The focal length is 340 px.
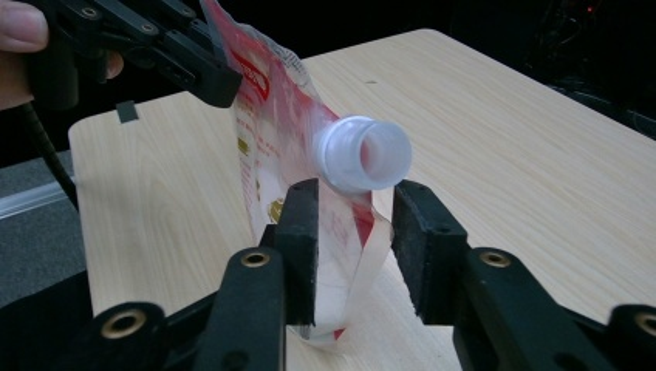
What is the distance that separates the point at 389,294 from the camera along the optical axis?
26.3 cm

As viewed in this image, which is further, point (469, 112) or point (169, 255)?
point (469, 112)

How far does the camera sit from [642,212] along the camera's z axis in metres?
0.324

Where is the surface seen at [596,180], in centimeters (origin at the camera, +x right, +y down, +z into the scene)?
(28.5, -0.5, 35.4)

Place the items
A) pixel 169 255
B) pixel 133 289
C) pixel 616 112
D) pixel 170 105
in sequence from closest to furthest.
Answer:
pixel 133 289, pixel 169 255, pixel 170 105, pixel 616 112

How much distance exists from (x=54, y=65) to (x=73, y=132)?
0.231 meters

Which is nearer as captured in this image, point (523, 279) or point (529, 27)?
point (523, 279)

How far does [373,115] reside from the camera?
0.425 m

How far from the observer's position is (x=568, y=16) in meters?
1.500

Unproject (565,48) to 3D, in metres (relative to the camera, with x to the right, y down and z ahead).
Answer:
(1.129, -0.648, 1.581)

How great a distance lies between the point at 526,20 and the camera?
130.1cm

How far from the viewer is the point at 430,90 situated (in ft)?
1.532

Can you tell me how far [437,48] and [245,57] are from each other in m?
0.487

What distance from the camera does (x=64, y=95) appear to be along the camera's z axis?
0.713 ft

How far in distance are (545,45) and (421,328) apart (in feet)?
5.787

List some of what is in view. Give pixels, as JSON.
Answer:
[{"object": "spout", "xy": [364, 155]}]

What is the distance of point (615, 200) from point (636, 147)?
11.1 cm

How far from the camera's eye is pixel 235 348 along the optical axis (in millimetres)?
47
